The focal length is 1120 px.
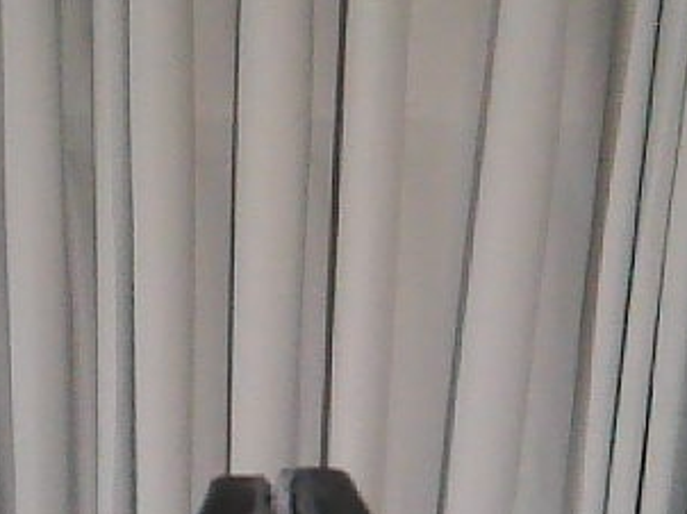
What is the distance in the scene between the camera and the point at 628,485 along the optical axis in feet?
4.122

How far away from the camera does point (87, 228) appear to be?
3.947 feet

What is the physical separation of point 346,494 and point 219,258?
1132 millimetres

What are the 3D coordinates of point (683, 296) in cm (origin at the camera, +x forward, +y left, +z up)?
(121.4, -35.6, -4.2)

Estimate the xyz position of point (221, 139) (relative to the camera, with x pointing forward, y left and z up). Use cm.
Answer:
(118.9, 12.7, 12.4)

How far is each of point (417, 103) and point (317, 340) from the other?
28.7cm

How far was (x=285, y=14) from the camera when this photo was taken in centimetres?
110.9

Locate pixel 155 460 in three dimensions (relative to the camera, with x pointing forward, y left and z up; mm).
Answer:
(1239, 206, -225)

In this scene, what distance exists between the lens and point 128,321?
47.57 inches

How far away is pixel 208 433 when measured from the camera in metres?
1.278

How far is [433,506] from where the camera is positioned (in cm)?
132.4

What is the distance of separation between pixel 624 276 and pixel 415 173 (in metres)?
0.244

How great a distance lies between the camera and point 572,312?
1251 mm

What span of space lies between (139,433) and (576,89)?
0.589m

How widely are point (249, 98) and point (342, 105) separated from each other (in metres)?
0.101

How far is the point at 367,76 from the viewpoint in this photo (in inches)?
44.76

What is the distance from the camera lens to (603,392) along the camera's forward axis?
122.9 cm
